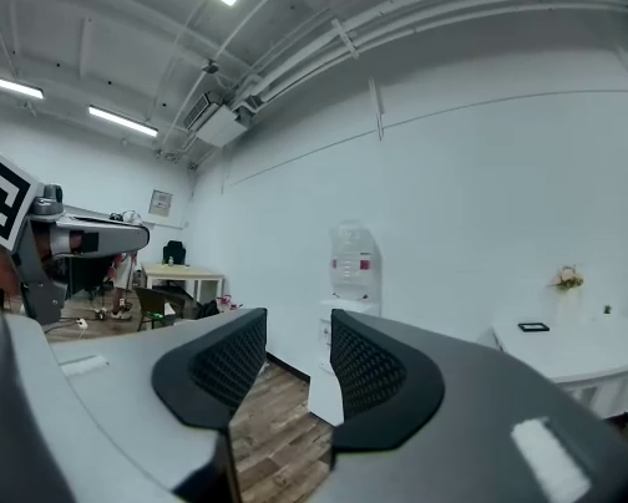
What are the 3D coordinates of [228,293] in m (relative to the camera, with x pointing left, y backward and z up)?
(1.111, -2.350, -0.579)

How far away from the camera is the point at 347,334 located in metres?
0.102

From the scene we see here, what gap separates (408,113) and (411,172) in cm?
50.3

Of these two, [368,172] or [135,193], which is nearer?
[368,172]

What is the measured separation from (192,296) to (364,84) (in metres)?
4.196

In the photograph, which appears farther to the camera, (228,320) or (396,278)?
(396,278)

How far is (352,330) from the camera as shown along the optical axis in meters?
0.098

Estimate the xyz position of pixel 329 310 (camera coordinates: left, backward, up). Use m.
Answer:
(-0.094, -1.123, -0.353)

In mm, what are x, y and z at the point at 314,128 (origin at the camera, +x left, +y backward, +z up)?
(-27, -1689, 1263)

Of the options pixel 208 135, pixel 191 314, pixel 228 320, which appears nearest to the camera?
pixel 228 320

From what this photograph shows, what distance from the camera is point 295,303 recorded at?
1.658m

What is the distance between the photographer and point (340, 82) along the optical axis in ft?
4.940

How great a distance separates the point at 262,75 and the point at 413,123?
1.782 metres

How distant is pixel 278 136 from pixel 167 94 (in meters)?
2.136

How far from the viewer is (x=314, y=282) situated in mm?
1553

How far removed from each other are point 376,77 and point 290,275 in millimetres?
2035

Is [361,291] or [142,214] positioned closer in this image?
[361,291]

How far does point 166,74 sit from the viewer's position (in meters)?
1.420

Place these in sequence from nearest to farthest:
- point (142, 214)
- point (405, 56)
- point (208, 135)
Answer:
point (405, 56)
point (208, 135)
point (142, 214)

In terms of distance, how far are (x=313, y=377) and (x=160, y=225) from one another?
4.295m

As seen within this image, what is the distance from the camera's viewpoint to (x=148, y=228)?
3.198m

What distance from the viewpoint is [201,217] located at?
3.290m

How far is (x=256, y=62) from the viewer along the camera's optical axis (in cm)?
140.3
